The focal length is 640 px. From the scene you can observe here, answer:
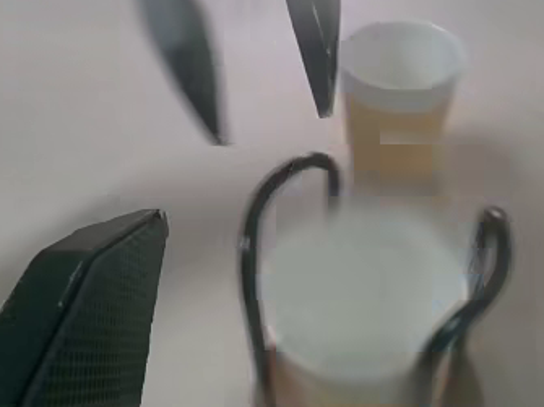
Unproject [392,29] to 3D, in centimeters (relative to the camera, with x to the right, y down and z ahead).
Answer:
(7.0, -10.1, 36.3)

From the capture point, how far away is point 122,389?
8.5 cm

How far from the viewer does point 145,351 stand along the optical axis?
0.10 m

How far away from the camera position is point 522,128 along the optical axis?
0.41 m

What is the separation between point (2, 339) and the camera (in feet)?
0.22

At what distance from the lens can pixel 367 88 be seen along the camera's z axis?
0.33m

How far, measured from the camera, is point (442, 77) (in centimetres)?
35.6

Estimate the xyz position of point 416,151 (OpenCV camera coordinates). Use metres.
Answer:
(0.083, -0.030, 0.360)

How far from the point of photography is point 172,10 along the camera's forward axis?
20.9cm

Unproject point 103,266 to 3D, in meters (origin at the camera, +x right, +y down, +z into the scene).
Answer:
(-0.020, 0.007, 0.078)

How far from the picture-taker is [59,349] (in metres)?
0.07

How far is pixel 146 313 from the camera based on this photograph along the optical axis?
0.310 feet
